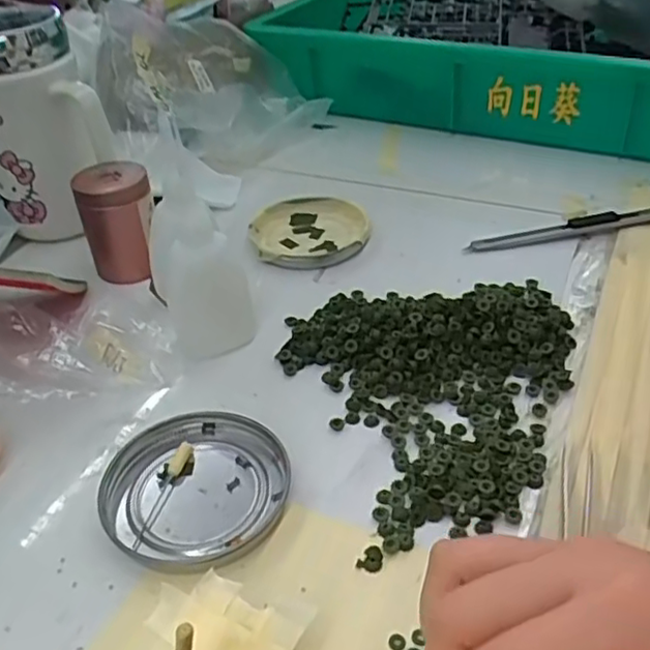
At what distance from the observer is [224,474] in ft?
0.993

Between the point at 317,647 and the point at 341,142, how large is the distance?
1.456 ft

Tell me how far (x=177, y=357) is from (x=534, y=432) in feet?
0.609

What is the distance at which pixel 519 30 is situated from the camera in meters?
0.629

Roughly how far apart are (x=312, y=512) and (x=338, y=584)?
0.035 m

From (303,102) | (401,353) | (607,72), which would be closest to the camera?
(401,353)

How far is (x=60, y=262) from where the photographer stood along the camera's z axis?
459 mm

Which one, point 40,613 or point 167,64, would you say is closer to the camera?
point 40,613

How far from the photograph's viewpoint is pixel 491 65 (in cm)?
53.3

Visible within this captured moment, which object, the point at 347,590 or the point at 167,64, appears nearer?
the point at 347,590

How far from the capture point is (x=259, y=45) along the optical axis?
2.021ft

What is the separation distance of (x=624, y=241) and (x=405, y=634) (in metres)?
0.295

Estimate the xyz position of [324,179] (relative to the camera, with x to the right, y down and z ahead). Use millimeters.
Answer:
(0, -116, 538)

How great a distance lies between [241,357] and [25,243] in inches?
8.16

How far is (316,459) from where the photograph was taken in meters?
0.307

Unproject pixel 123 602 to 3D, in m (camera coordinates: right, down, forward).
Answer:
(-0.076, 0.106, 0.256)

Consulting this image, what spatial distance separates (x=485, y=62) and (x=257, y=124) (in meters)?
0.192

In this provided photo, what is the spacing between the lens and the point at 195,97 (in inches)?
21.58

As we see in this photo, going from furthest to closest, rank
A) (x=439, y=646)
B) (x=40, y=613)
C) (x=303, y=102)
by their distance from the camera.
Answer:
(x=303, y=102) > (x=40, y=613) > (x=439, y=646)

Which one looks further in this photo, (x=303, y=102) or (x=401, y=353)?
(x=303, y=102)

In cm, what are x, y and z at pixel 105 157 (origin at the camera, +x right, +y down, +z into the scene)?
(-14.1, -10.8, 43.4)

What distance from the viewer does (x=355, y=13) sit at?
0.707 meters

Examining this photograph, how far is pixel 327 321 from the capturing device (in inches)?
15.03
